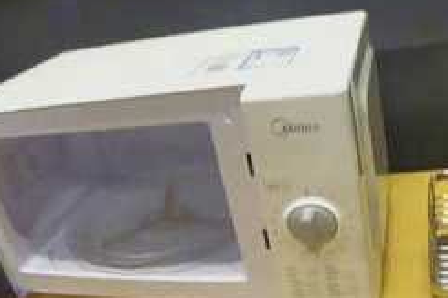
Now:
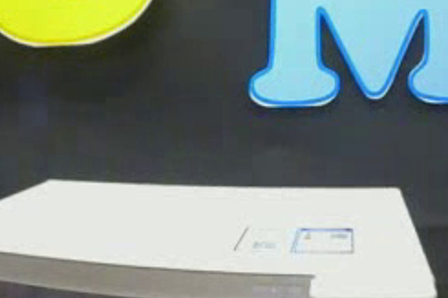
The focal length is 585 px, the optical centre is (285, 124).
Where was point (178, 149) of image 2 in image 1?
[174, 11]
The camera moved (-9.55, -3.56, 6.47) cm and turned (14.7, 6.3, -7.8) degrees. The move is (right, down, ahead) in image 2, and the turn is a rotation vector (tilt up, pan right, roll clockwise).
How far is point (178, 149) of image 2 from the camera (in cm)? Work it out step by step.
Same point in image 1: (174, 11)
Lens distortion: too large to triangulate
Depth by eye ≈ 73.3 cm
